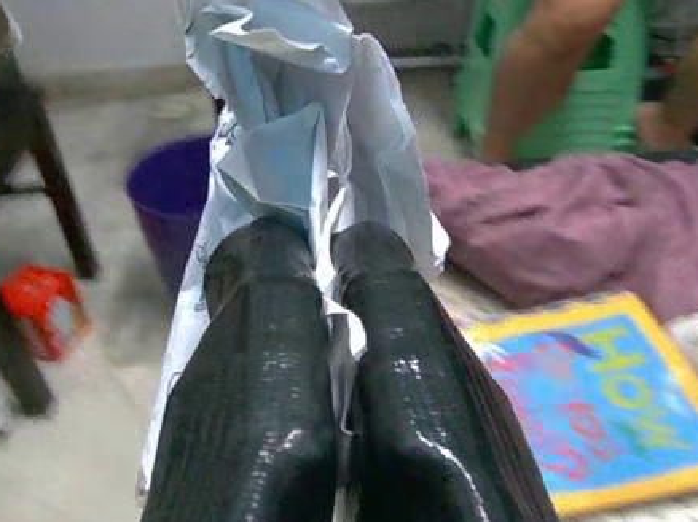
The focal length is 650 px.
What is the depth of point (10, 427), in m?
1.028
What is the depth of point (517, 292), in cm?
58.6
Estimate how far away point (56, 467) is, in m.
0.960
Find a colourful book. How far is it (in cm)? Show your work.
Pixel: (614, 401)
Endpoints: (564, 305), (666, 497)
Span in pixels = √((666 − 564)² + (497 − 305)²) = 217 px
Actual span ≈ 16.6 cm
Distance = focal length × actual span / span in pixels = 650 × 16.6 / 217 = 49.7 cm
